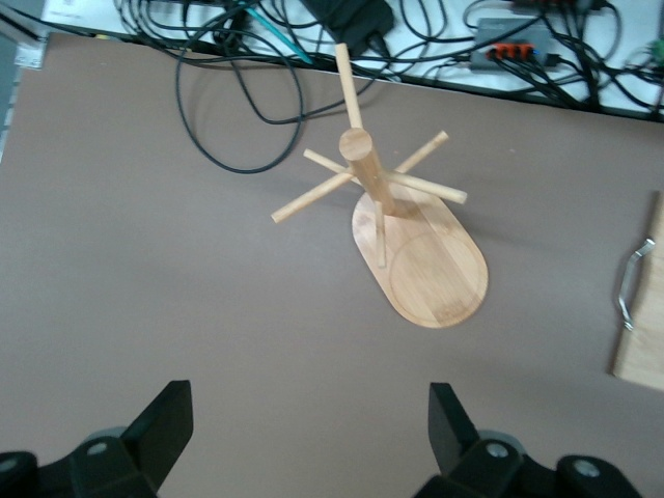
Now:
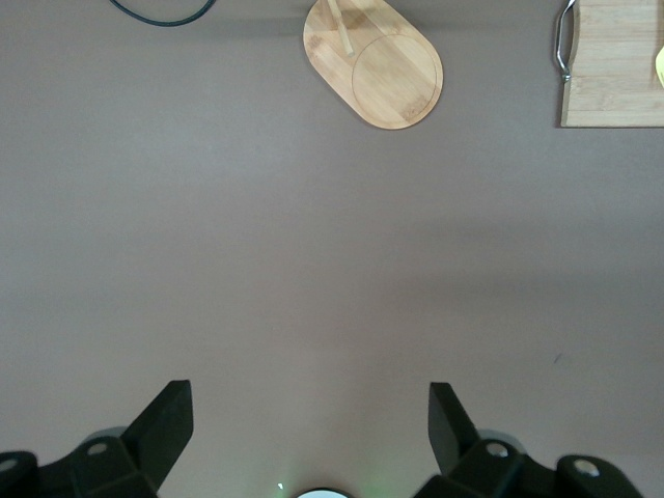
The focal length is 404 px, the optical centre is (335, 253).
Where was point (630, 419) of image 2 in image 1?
out of view
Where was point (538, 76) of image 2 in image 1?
[595, 313]
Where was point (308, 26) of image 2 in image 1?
[361, 204]
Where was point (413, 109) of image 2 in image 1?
[447, 311]
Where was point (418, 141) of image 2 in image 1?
[446, 344]
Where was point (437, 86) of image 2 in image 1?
[478, 296]
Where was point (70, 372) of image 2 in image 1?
hidden
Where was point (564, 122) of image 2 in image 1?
[618, 373]
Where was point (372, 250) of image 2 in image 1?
[370, 445]
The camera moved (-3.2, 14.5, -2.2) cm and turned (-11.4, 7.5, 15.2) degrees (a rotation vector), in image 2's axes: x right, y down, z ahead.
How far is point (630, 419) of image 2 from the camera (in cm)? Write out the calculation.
In image 1: out of view, so can't triangulate
Depth by eye ~ 65.7 cm
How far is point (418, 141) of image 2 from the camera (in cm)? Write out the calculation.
In image 1: (446, 344)
Lens distortion: small
Corrected for the turn = (446, 344) rotated by (11.4, -7.5, -15.2) degrees = (398, 238)
Parallax in y = 238 - 141 = 97 px
Pixels from centre = 238 - 253 = -15 px
Depth = (focal length * move down - pixels from centre * move ahead) / parallax = (404 * 14.5 - (-15) * (-2.2)) / 97 = (5858 - 33) / 97 = 5825 / 97 = 60.1 cm
